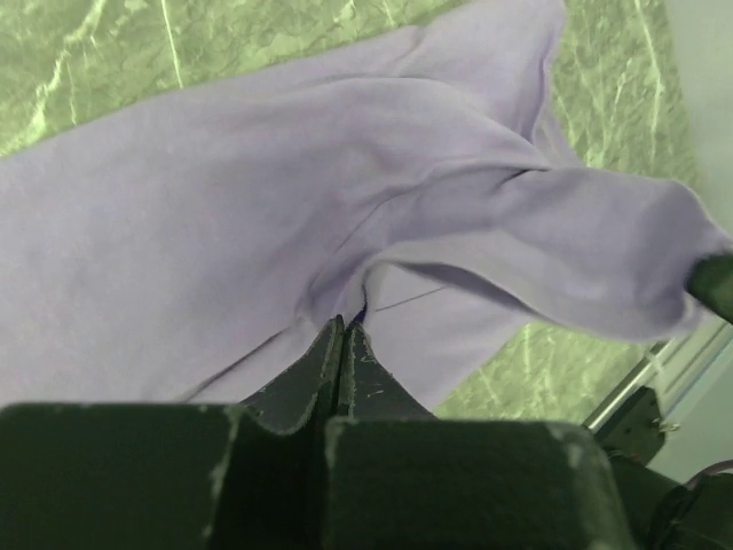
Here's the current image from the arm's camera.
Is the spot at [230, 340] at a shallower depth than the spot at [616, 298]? no
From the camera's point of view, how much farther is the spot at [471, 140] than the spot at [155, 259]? 49 mm
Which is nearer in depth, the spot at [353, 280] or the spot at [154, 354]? the spot at [154, 354]
